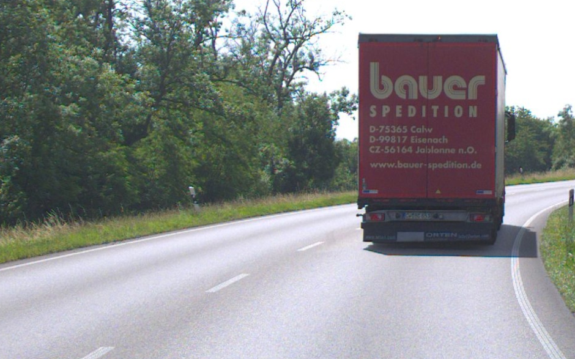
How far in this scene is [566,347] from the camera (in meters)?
17.8

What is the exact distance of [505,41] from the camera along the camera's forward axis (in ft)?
122

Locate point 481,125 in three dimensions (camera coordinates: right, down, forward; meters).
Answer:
(3.47, -0.96, 37.36)

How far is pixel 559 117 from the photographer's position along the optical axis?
1470 inches

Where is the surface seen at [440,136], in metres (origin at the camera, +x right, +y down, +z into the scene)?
(2.73, -0.76, 37.46)

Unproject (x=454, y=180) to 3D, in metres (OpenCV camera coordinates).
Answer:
(2.99, 0.01, 37.45)

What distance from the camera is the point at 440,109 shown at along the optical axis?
37446mm

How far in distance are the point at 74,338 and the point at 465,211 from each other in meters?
19.7

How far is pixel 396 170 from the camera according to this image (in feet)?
123

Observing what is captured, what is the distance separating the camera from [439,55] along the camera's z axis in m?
37.4

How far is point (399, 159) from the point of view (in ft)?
123

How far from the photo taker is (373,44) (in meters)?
37.1

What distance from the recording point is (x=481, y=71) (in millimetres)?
37333
